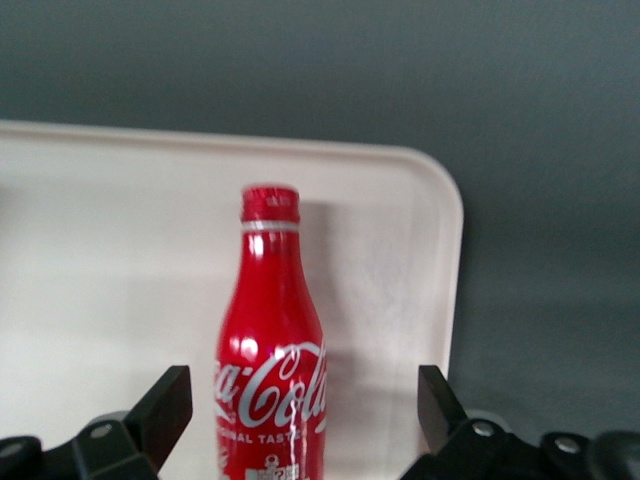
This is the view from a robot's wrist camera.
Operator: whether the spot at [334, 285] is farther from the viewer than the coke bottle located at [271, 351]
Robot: Yes.
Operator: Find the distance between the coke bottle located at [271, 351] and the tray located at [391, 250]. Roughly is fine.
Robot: Around 86 millimetres.
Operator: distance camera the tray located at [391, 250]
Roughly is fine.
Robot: Around 210 millimetres.
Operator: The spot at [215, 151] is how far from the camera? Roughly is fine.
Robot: Around 225 millimetres.
